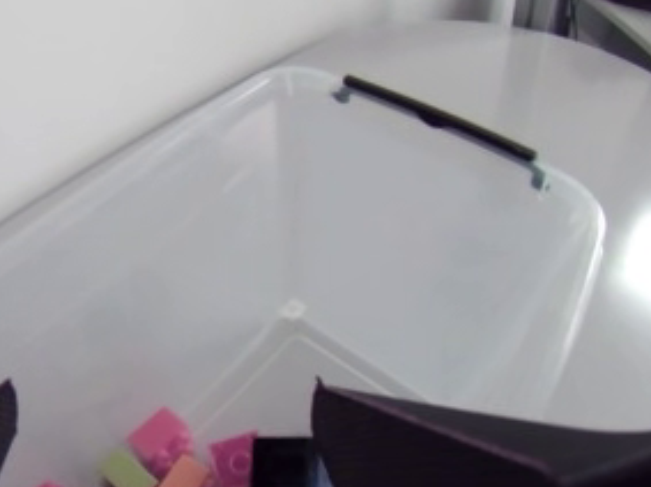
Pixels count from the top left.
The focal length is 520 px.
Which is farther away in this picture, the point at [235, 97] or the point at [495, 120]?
the point at [495, 120]

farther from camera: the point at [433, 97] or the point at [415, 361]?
the point at [433, 97]

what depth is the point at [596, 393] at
approx. 0.350 metres

